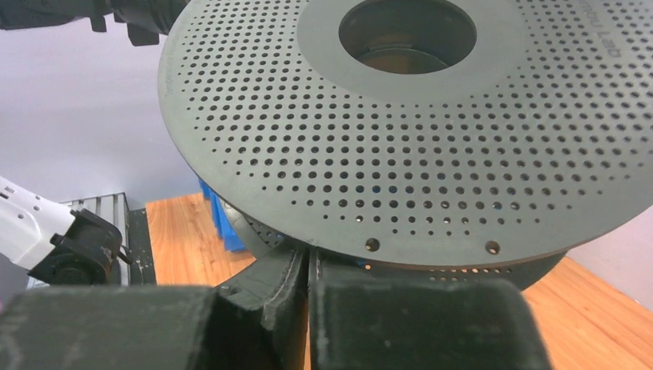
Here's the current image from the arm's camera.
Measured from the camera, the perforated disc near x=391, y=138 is 4 in away.
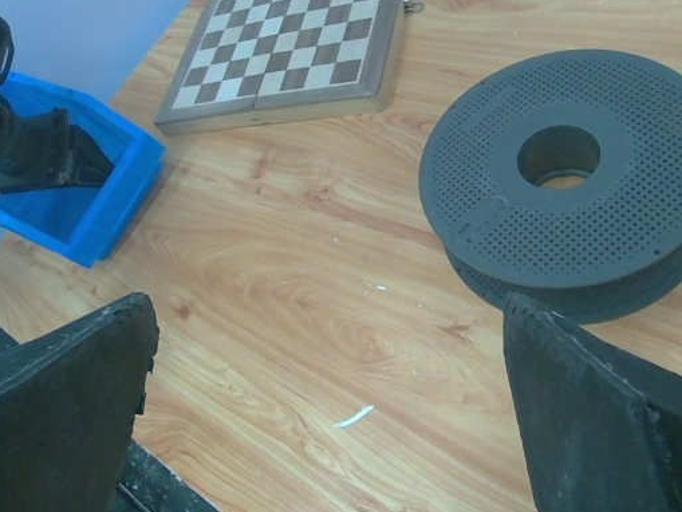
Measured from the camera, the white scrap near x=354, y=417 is 17 in away.
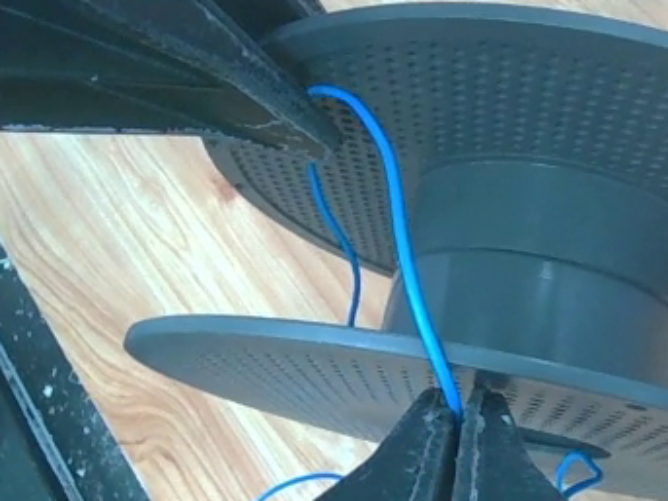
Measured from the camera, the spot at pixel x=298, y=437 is 14 in away.
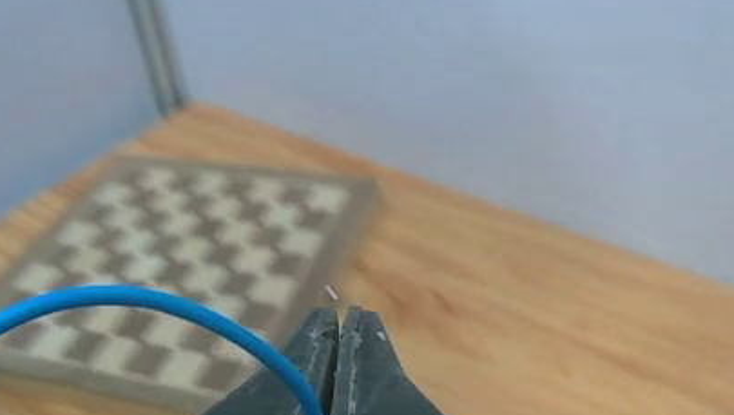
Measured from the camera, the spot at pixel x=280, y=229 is 27 in away.
